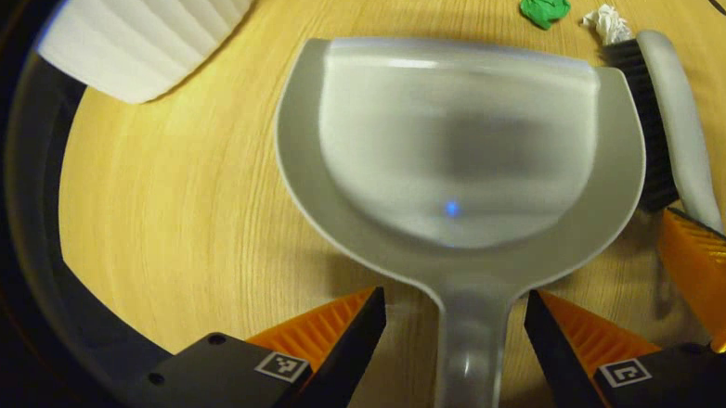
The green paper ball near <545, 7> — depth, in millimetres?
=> 165 mm
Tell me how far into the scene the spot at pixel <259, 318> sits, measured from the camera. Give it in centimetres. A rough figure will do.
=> 19 cm
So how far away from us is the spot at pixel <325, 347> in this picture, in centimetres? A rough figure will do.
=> 10 cm
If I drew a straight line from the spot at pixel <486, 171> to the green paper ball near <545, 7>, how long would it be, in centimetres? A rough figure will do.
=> 19 cm
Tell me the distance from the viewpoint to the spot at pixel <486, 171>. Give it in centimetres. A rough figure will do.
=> 16 cm
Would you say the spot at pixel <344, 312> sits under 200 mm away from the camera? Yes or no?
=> yes
